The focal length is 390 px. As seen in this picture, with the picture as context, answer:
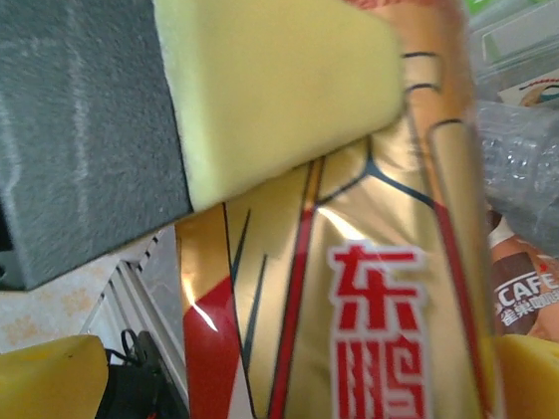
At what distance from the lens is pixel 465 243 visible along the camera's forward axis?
0.200 ft

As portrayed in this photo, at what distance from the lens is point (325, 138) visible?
0.193 feet

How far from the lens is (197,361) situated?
0.242 ft

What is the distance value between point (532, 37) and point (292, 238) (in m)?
0.27

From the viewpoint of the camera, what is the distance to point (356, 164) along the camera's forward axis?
0.07m

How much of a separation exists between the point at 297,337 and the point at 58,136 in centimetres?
4.8

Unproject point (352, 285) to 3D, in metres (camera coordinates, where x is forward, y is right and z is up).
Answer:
(0.064, 0.012, -0.012)

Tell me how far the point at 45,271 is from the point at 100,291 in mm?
768

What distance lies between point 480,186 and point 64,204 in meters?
0.07

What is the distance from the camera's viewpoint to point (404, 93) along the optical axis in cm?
6.3

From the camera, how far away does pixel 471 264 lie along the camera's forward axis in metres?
0.06

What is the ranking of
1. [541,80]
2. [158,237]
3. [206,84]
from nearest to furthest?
[206,84] → [541,80] → [158,237]

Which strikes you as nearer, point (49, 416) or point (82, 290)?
point (49, 416)

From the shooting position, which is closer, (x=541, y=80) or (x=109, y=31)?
(x=109, y=31)

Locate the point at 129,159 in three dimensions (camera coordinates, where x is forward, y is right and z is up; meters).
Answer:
(0.054, -0.021, 0.007)

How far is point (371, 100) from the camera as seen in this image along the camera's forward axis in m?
0.06

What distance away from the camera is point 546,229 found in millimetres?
251
